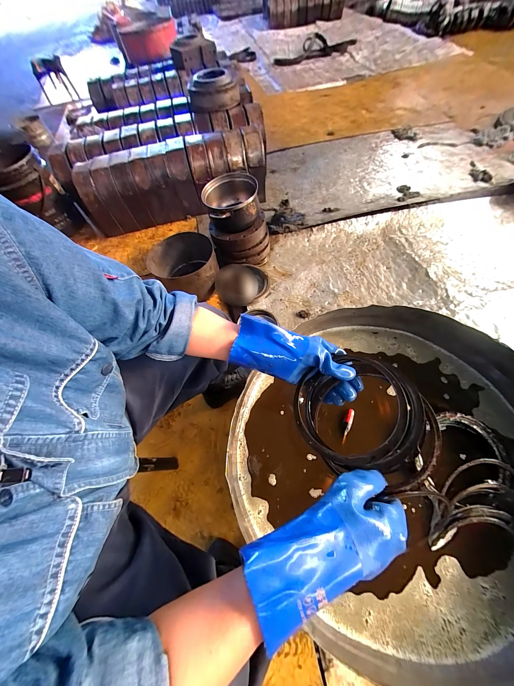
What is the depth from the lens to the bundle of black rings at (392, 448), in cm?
34.1
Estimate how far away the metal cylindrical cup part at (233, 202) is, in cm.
93.2
